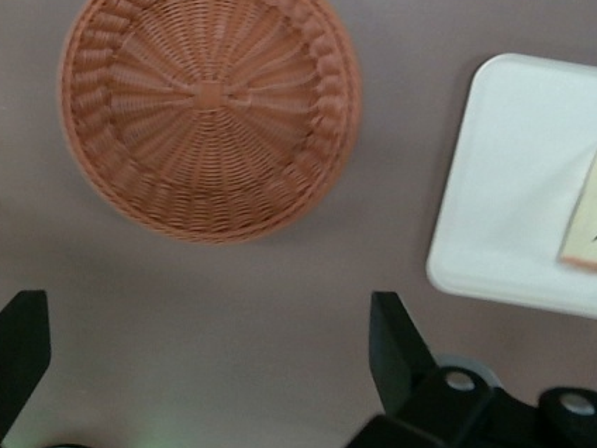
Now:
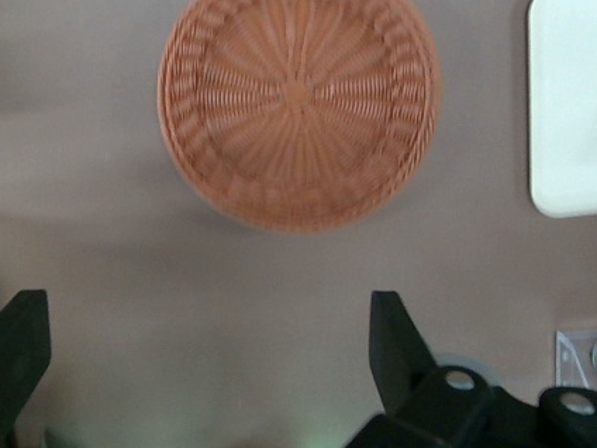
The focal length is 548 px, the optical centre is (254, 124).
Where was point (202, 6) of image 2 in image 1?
out of view
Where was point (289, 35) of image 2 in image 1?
[218, 33]
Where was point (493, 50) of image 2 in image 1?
[428, 105]
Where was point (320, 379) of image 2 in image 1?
[169, 389]
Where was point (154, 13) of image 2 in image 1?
out of view
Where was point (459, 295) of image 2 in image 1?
[330, 343]
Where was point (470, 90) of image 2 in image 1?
[394, 141]
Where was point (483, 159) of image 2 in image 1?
[389, 215]
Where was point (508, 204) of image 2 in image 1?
[403, 267]
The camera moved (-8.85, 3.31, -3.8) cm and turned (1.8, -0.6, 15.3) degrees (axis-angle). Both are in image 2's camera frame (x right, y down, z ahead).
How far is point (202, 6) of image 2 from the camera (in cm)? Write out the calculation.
Same point in image 1: out of view, so can't triangulate
Depth by eye ~ 55.0 cm
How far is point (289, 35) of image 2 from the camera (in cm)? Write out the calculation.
Same point in image 1: (218, 33)
Lens distortion: small
With the camera's turn undone = (218, 33) rotated by (-1.8, 0.6, -15.3) degrees = (204, 62)
Disparity in x = 204 - 289 = -85 px
Pixels from centre = 204 - 254 = -50 px
Depth = (focal length * move right - pixels from centre * move ahead) / disparity = (548 * (-8.85) - (-50) * (-3.8)) / (-85) = (-4849.8 - 190) / (-85) = -5039.8 / (-85) = 59.3 cm
